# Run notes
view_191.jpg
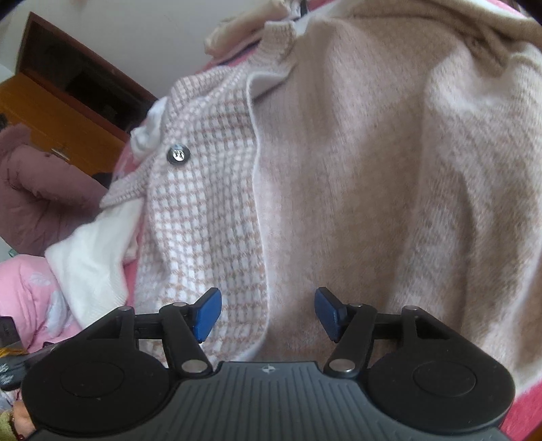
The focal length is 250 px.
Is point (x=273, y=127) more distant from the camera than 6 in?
Yes
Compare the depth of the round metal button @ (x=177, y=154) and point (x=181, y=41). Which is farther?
Point (x=181, y=41)
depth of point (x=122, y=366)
Roughly 2.0 in
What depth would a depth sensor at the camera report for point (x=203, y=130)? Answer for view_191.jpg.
Roughly 8.7 in
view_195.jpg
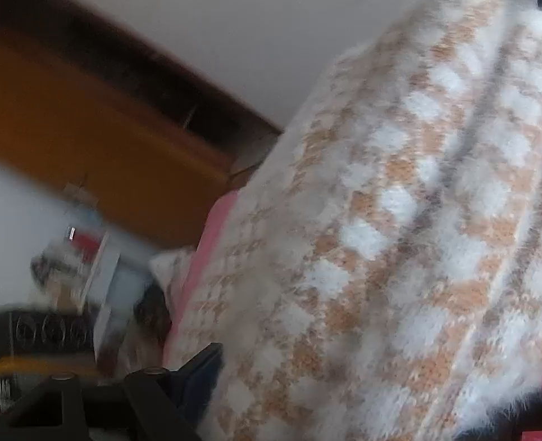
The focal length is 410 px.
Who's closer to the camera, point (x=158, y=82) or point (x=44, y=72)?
Point (x=44, y=72)
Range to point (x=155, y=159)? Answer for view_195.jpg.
Roughly 93.0 in
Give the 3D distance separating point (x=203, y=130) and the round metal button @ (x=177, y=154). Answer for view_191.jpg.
Roughly 1.4 in
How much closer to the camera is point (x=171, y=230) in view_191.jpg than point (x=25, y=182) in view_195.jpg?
70.1 in
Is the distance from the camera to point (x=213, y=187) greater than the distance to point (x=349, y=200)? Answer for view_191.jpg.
Yes
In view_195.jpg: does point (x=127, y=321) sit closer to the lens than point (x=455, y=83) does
No
